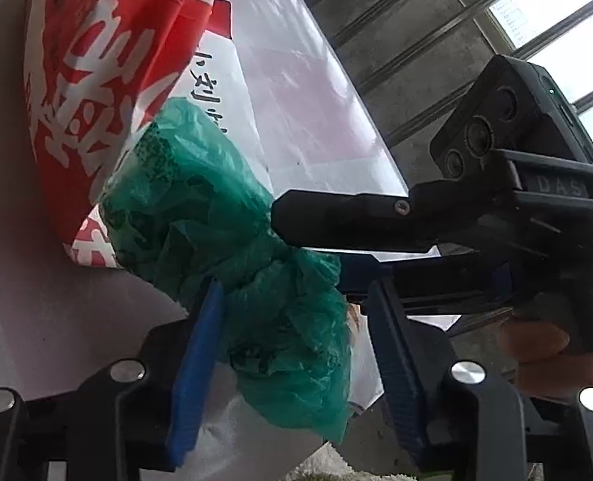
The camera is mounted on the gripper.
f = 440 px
Would you say the spot at column 264, row 106 lies more than 500 millimetres from where the camera is? Write 1 for yes and 0 for no.
0

Looking at this photo, what's the depth of the spot at column 266, row 465? No need to be exact. Say it as you would aloud.
one hundred sixty-eight millimetres

Let me check the distance from the spot at column 291, row 465 to the spot at column 537, row 294. No need to be exact. Say it as you would aloud.
one hundred twenty-four millimetres

The spot at column 60, row 406 — depth? No need to be exact. Say it as you would aloud.
seventy-four millimetres

the depth at the spot at column 291, row 465? No need to be exact. Say it as you would aloud.
one hundred seventy-seven millimetres

